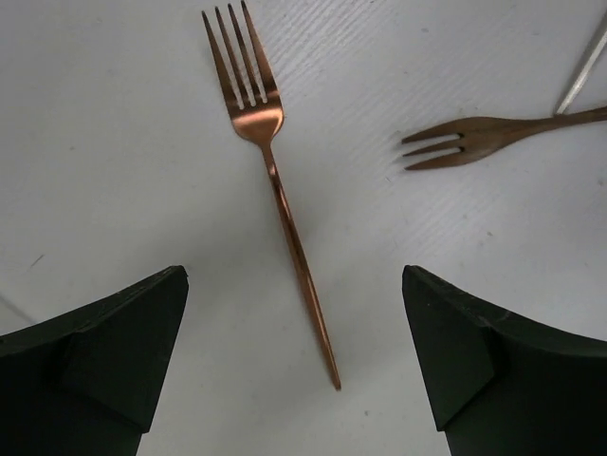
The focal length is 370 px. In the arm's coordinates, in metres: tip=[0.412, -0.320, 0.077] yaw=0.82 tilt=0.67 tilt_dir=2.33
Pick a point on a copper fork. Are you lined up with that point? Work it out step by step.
Copper fork: pixel (283, 204)
Going straight down, the gripper lands at: (290, 241)
Error right in the image ≈ -0.004 m
Error up in the image ≈ 0.021 m
Image right, in the arm's axes = (cos(yaw), sin(yaw)) = (cos(0.82), sin(0.82)) = (0.682, 0.731)
Image up, in the arm's axes = (-sin(yaw), cos(yaw)) = (-0.731, 0.682)
Move = error right · image right + error up · image up = -0.004 · (0.682, 0.731) + 0.021 · (-0.731, 0.682) = (-0.018, 0.011) m
Goal = tip + move = (0.412, -0.320) + (-0.018, 0.011) = (0.394, -0.309) m
Length of the move = √((-0.018)² + 0.011²) = 0.021 m
Lined up (within 0.02 m)? 0.021 ≥ 0.02, so no
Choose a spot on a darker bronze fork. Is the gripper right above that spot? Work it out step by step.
Darker bronze fork: pixel (484, 138)
Going straight down, the gripper lands at: (290, 241)
Error right in the image ≈ 0.102 m
Error up in the image ≈ 0.055 m
Image right, in the arm's axes = (cos(yaw), sin(yaw)) = (cos(0.82), sin(0.82)) = (0.682, 0.731)
Image up, in the arm's axes = (-sin(yaw), cos(yaw)) = (-0.731, 0.682)
Move = error right · image right + error up · image up = 0.102 · (0.682, 0.731) + 0.055 · (-0.731, 0.682) = (0.029, 0.112) m
Goal = tip + move = (0.412, -0.320) + (0.029, 0.112) = (0.441, -0.208) m
Length of the move = √(0.029² + 0.112²) = 0.116 m
Lined up (within 0.02 m)? 0.116 ≥ 0.02, so no
